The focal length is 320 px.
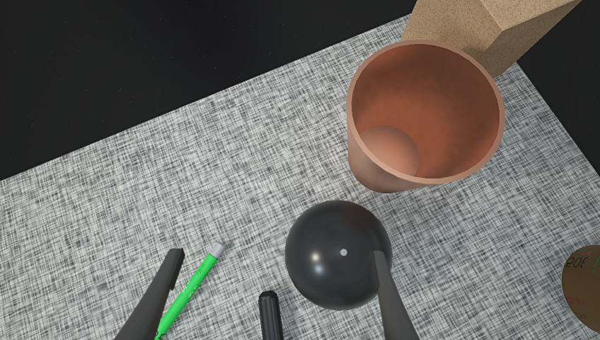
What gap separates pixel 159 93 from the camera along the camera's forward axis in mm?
1116

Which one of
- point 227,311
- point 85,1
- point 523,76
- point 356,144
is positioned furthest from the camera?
point 85,1

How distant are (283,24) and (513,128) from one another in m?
1.057

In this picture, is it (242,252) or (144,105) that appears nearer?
(242,252)

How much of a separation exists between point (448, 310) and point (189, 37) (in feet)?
3.987

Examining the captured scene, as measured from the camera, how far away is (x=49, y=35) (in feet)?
3.886

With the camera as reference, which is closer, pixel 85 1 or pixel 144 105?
pixel 144 105

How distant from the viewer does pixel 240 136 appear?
287mm

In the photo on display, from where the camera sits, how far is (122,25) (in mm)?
1192

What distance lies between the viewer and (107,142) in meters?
0.287

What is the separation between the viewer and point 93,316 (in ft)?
0.819

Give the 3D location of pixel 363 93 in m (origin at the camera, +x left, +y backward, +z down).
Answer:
(-0.043, -0.219, -0.052)

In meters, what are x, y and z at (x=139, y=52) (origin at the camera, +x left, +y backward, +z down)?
(0.580, -1.160, -0.424)

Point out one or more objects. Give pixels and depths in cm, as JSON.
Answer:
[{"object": "cup", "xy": [421, 117], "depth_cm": 25.4}, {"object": "pen", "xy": [189, 290], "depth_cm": 24.5}, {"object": "ball", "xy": [335, 253], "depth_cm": 18.8}, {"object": "box", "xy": [487, 27], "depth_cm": 20.9}]

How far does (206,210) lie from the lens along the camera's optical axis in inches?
10.62

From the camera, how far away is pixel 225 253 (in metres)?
0.260

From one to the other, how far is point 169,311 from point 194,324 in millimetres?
22

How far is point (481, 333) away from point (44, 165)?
1.266 ft
